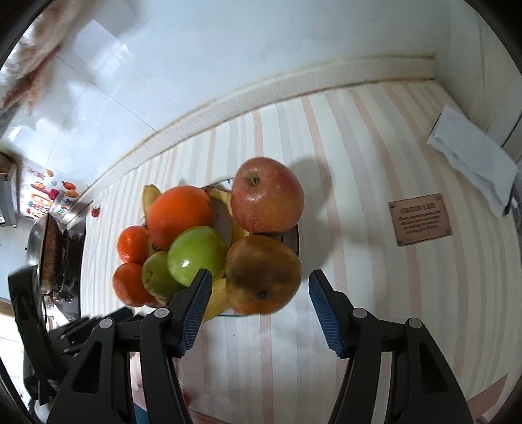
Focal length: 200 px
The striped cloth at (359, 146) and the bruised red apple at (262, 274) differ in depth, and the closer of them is the bruised red apple.
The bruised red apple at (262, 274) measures 5.4 centimeters across.
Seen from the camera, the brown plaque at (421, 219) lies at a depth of 15.8 centimeters.
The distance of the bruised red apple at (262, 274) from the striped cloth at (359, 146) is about 18.9 centimeters.
